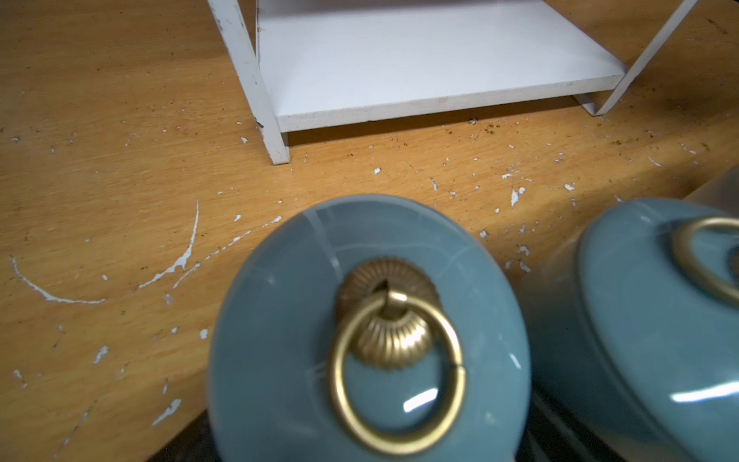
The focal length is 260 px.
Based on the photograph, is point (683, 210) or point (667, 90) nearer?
point (683, 210)

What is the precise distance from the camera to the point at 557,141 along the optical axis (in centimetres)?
21.7

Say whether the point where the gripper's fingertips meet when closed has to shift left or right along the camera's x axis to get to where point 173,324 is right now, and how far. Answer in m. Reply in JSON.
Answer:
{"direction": "left", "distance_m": 0.106}

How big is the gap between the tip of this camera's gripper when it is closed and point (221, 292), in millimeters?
101

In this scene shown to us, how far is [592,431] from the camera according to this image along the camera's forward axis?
0.214ft

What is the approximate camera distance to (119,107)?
0.694ft

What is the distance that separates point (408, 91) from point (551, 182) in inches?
4.83

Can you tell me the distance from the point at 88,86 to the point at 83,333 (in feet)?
0.706

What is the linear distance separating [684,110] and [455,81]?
24.6 cm

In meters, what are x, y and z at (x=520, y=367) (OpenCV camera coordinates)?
(0.033, 0.029, 0.060)

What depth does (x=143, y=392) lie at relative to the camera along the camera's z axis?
4.64 inches

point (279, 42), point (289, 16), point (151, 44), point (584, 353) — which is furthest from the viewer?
point (151, 44)

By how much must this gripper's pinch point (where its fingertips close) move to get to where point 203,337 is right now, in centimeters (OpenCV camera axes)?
(-8.9, -0.2, 3.5)

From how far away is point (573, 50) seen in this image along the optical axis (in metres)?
0.220

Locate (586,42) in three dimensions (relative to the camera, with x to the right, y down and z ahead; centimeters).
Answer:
(18.3, -15.8, 22.8)

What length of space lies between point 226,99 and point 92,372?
0.199 metres

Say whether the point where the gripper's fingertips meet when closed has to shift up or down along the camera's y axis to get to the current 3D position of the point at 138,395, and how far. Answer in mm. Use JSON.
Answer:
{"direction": "down", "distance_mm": 18}

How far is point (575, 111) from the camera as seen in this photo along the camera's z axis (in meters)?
0.238

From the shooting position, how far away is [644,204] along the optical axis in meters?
0.081

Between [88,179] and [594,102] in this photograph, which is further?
[594,102]

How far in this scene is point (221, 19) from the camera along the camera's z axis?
119 millimetres

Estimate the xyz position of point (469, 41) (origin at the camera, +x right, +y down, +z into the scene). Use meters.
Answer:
(0.076, -0.151, 0.217)

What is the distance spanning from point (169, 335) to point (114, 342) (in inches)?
0.97

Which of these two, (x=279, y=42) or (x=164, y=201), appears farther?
(x=279, y=42)

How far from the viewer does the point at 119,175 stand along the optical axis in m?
0.177

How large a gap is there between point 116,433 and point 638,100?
17.45 inches

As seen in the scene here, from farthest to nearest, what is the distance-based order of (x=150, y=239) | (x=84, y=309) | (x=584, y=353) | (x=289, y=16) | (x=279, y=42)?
(x=289, y=16) → (x=279, y=42) → (x=150, y=239) → (x=84, y=309) → (x=584, y=353)
